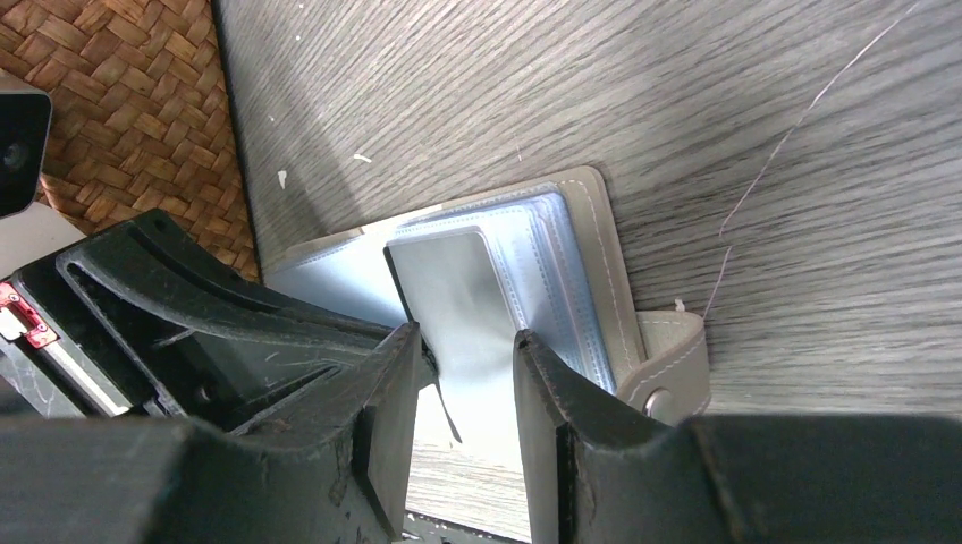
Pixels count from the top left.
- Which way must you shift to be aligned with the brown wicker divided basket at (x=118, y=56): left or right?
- left
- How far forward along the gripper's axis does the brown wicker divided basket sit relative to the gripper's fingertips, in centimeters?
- 9.9 centimetres
